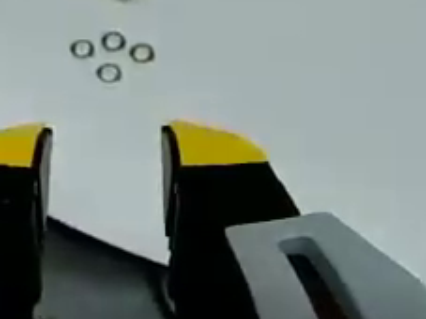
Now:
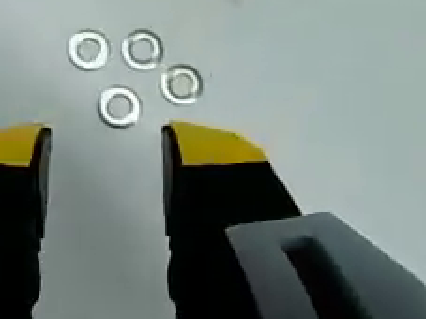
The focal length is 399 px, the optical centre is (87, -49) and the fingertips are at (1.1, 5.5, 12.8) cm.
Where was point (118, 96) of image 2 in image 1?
[103, 68]
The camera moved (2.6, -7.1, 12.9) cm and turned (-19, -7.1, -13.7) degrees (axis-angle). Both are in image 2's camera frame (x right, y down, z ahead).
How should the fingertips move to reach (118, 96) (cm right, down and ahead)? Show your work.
Match in image 1: (103, 68)
Lens distortion: small
Without the rotation = (103, 68) rotated by (19, 7.1, 13.7) degrees = (139, -60)
Disparity in y = -60 − 96 = -156 px
Pixels from centre = -60 − (-49) = -11 px
Depth = (focal length × move down − pixels from centre × move ahead) / disparity = (399 × (-7.1) − (-11) × 12.9) / (-156) = (-2832.9 − (-141.9)) / (-156) = -2691 / (-156) = 17.2 cm
Right of the camera ≈ 1.4 cm
Down from the camera ≈ 6.6 cm
Offset = (right, down, depth) − fingertips = (1.4, 6.6, 17.2) − (1.1, 5.5, 12.8) = (0.3, 1.1, 4.4) cm
Between the fingers? no
